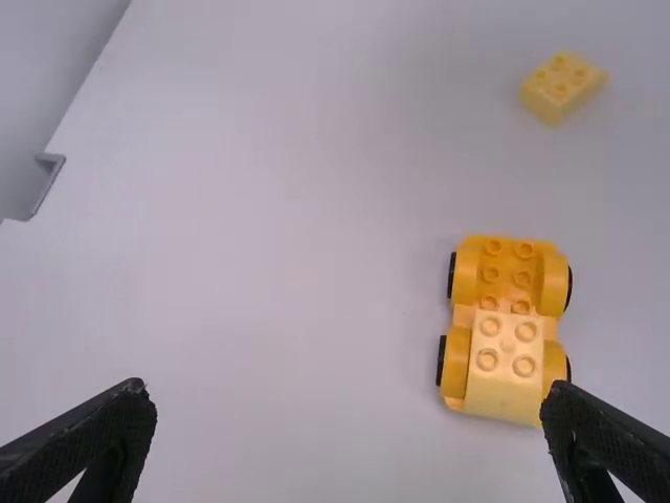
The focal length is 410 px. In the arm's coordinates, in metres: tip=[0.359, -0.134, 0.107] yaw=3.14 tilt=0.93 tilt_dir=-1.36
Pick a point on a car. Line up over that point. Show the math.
Car: at (505, 330)
Where the gripper would land: (417, 428)
Offset right in the image: about 0.048 m
Offset up in the image: about 0.040 m
Image right, in the arm's axes = (cos(yaw), sin(yaw)) = (cos(3.14), sin(3.14)) = (-1.000, 0.002)
Image up, in the arm's axes = (-sin(yaw), cos(yaw)) = (-0.002, -1.000)
Move = offset right * image right + offset up * image up = 0.048 * (-1.000, 0.002) + 0.040 * (-0.002, -1.000) = (-0.048, -0.040) m
New position = tip + move = (0.359, -0.134) + (-0.048, -0.040) = (0.311, -0.174) m
Distance to move = sqrt((-0.048)^2 + (-0.040)^2) = 0.062 m
Lined up before moving (within 0.02 m)? 0.062 >= 0.02, so no
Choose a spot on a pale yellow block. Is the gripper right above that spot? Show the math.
Pale yellow block: at (505, 362)
Where the gripper would land: (417, 428)
Offset right in the image: about 0.046 m
Offset up in the image: about 0.026 m
Image right, in the arm's axes = (cos(yaw), sin(yaw)) = (cos(3.14), sin(3.14)) = (-1.000, 0.002)
Image up, in the arm's axes = (-sin(yaw), cos(yaw)) = (-0.002, -1.000)
Move = offset right * image right + offset up * image up = 0.046 * (-1.000, 0.002) + 0.026 * (-0.002, -1.000) = (-0.046, -0.026) m
New position = tip + move = (0.359, -0.134) + (-0.046, -0.026) = (0.313, -0.160) m
Distance to move = sqrt((-0.046)^2 + (-0.026)^2) = 0.053 m
Lined up (within 0.02 m)? 0.053 >= 0.02, so no
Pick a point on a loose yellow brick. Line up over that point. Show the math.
Loose yellow brick: at (563, 86)
Where the gripper would land: (417, 428)
Offset right in the image: about 0.111 m
Offset up in the image: about 0.194 m
Image right, in the arm's axes = (cos(yaw), sin(yaw)) = (cos(3.14), sin(3.14)) = (-1.000, 0.002)
Image up, in the arm's axes = (-sin(yaw), cos(yaw)) = (-0.002, -1.000)
Move = offset right * image right + offset up * image up = 0.111 * (-1.000, 0.002) + 0.194 * (-0.002, -1.000) = (-0.111, -0.194) m
New position = tip + move = (0.359, -0.134) + (-0.111, -0.194) = (0.248, -0.328) m
Distance to move = sqrt((-0.111)^2 + (-0.194)^2) = 0.224 m
Lined up before moving (within 0.02 m)? 0.224 >= 0.02, so no
